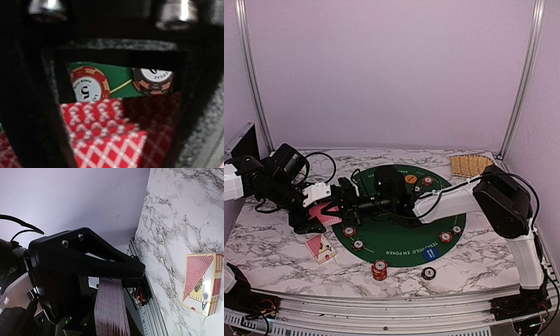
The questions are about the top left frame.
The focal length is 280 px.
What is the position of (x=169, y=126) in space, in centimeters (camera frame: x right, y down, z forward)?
(1.3, 0.9, 6.0)

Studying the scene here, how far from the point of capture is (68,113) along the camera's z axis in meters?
0.069

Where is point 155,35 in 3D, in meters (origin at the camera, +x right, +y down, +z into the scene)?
(0.008, -0.009, 0.048)

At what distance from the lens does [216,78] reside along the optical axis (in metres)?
0.045

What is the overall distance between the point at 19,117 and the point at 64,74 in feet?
0.109

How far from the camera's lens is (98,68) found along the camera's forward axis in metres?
0.237

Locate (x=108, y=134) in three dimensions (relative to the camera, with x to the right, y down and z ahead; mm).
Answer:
(-1, 11, 60)

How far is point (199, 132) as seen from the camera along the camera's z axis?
0.152 feet

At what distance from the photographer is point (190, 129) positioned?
47mm

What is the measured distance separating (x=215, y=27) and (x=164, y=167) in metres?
0.027

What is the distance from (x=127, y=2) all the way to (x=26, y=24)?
0.054 feet

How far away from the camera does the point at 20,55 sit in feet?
0.143

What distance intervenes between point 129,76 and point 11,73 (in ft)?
0.623

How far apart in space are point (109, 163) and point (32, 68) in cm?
2.7

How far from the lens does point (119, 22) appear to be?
0.141ft

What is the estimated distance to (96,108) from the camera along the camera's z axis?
7.0 cm

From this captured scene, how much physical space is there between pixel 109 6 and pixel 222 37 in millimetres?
20

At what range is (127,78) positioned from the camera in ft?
0.760
